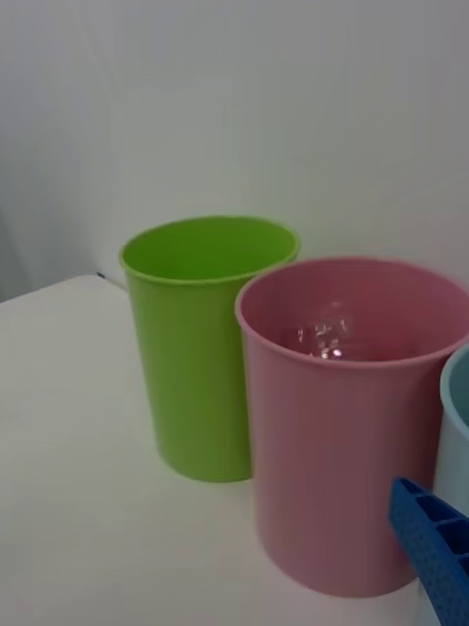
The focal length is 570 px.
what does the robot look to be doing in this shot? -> It seems to be working around some open containers on a white surface, but the exact task isn't clear.
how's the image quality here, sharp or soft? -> It's a bit soft and grainy, with fairly dim, flat lighting.
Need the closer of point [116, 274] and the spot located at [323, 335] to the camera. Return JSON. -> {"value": "spot located at [323, 335]"}
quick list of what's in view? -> green, pink and light blue containers, blue gripper finger, white surface, pale wall
